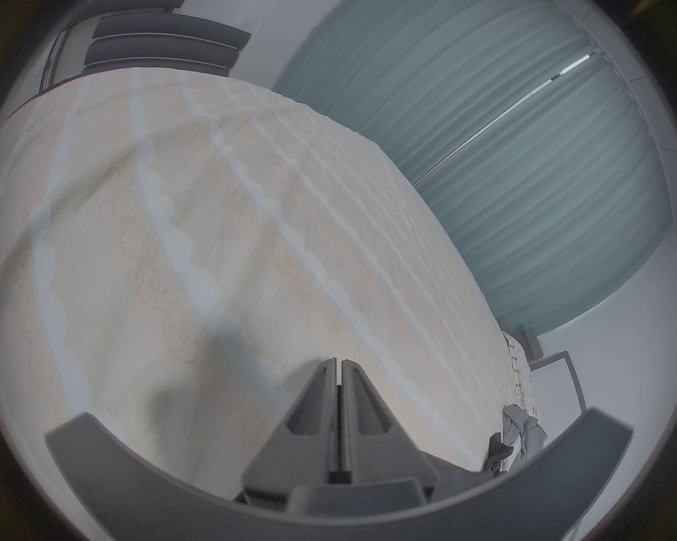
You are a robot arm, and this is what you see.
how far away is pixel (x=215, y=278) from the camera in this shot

Its depth is about 9.1 centimetres.

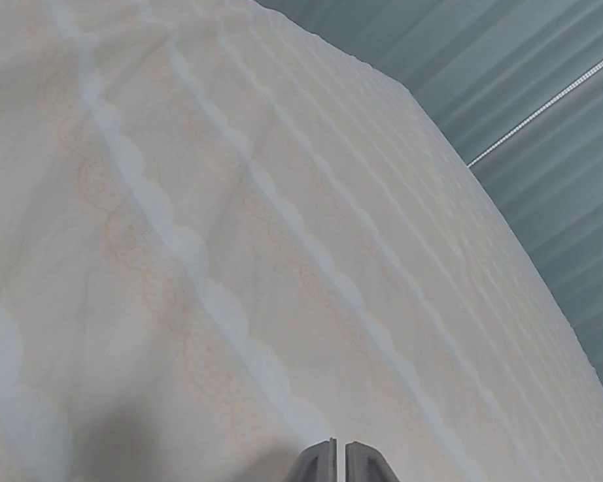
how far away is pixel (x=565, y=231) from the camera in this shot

Its depth is about 101.6 centimetres.

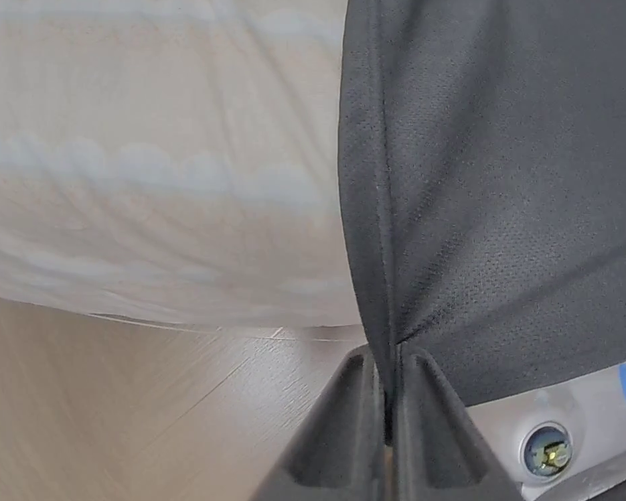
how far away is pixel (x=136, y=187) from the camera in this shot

Its depth is about 13.0 centimetres.

